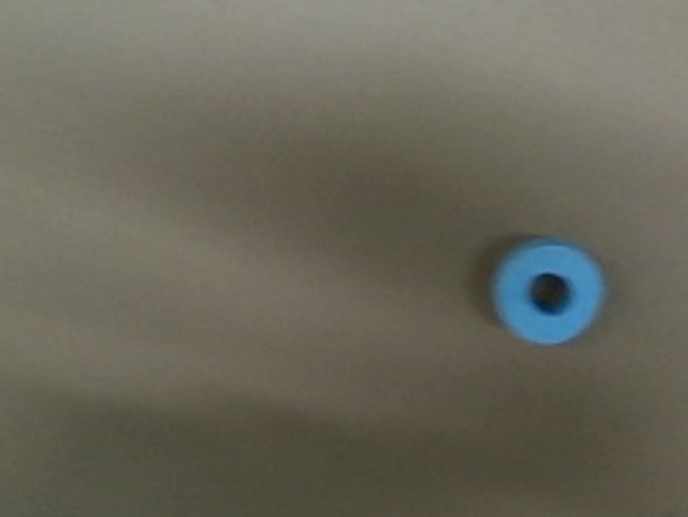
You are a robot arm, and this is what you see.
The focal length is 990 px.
### need distance pixel x=361, y=359 to pixel x=461, y=26
A) 48 mm
B) 85 mm
B

### distance camera pixel x=361, y=359
A) 248 mm
B) 393 mm
A

### Say the depth of pixel x=274, y=415.
A) 152 mm
B) 91 mm
C) 254 mm
C

### distance camera pixel x=75, y=90
A) 231 mm
B) 98 mm
C) 151 mm
D) 64 mm
A

### how far between pixel x=218, y=364 and pixel x=274, y=415
Use millimetres.
19 mm

